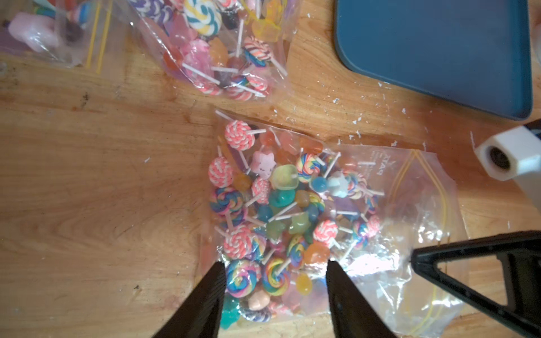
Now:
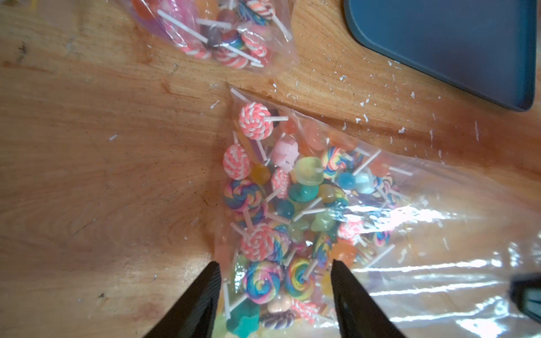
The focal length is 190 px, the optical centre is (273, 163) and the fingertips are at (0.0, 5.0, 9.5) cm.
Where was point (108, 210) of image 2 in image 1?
[142, 217]
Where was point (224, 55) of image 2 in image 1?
[233, 91]
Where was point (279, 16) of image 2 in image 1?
[276, 57]
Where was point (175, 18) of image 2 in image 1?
[195, 68]
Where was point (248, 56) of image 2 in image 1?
[252, 91]
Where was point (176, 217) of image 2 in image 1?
[194, 223]
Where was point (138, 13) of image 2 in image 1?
[167, 66]
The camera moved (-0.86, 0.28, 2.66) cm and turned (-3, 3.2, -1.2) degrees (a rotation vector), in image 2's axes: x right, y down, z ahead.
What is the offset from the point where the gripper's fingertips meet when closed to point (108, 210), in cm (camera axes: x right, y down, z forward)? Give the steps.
Match in image 1: (142, 217)
Lens distortion: small
Corrected for the turn = (142, 217) rotated by (3, -3.2, 1.2) degrees = (127, 205)
Disparity in x = 127 - 108 = 19 px
Pixels from centre = 127 - 273 = -146 px
Depth = (focal length * move right - pixels from centre * move ahead) / disparity = (190 * (-0.86) - (-146) * 2.66) / 19 = (-163.4 - (-388.36)) / 19 = 224.96 / 19 = 11.8 cm
Right of the camera: about -10.4 cm
Down from the camera: about 2.7 cm
Offset = (right, down, depth) - fingertips = (-10.4, 2.7, 11.8) - (0.0, 5.0, 9.5) = (-10.4, -2.3, 2.3) cm
Between the fingers? no
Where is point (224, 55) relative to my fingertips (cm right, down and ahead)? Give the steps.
Match in image 1: (233, 91)
Lens distortion: small
Corrected for the turn = (233, 91) rotated by (3, -3.2, 1.2) degrees = (222, 77)
Disparity in y = 77 - 55 = 22 px
Pixels from centre = 77 - 163 = -86 px
Depth = (focal length * move down - pixels from centre * move ahead) / disparity = (190 * 0.28 - (-86) * 2.66) / 22 = (53.2 - (-228.76)) / 22 = 281.96 / 22 = 12.8 cm
Right of the camera: about -3.3 cm
Down from the camera: about -6.8 cm
Offset = (right, down, depth) - fingertips = (-3.3, -6.8, 12.8) - (0.0, 5.0, 9.5) = (-3.3, -11.8, 3.3) cm
Between the fingers? no
